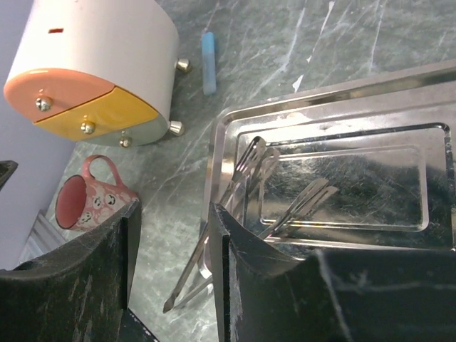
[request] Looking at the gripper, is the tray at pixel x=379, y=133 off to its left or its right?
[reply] right
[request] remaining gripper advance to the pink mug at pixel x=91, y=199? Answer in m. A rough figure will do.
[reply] 0.19
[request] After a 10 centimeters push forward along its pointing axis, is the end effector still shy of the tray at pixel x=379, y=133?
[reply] yes
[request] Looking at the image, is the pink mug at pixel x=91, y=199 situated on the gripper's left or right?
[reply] left
